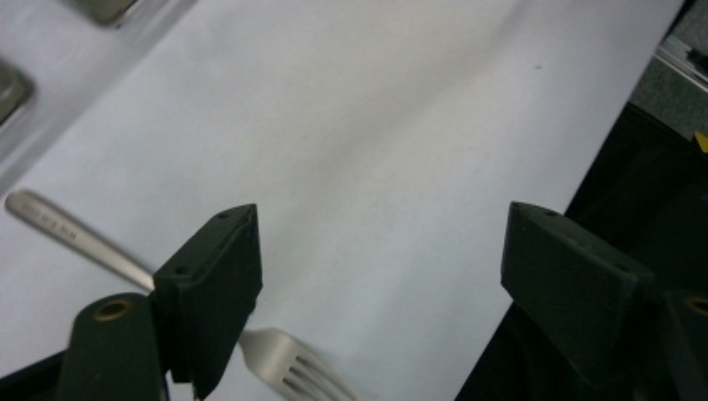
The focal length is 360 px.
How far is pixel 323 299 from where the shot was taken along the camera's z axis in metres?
0.184

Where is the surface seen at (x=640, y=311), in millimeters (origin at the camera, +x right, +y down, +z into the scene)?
(52, 20, 65)

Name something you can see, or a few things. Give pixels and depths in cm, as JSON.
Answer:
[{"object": "silver fork", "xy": [74, 239], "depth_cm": 17.2}]

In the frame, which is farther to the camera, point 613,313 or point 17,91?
point 17,91

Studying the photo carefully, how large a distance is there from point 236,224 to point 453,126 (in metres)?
0.156

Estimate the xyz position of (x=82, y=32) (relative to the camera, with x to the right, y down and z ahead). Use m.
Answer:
(-0.144, -0.089, 0.191)

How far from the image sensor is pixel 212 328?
0.240 feet

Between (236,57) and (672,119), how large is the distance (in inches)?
46.60

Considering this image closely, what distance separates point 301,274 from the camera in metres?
0.185

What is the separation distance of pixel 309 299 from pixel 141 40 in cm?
16.5

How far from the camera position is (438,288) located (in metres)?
0.193

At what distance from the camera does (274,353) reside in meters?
0.176

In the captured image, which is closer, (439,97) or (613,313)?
(613,313)

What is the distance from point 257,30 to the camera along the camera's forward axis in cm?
20.3

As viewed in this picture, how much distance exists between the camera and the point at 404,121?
206 millimetres

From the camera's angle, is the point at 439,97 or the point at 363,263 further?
the point at 439,97

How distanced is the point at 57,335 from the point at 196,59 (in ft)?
0.496

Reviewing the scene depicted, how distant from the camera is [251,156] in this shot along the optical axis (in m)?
0.192
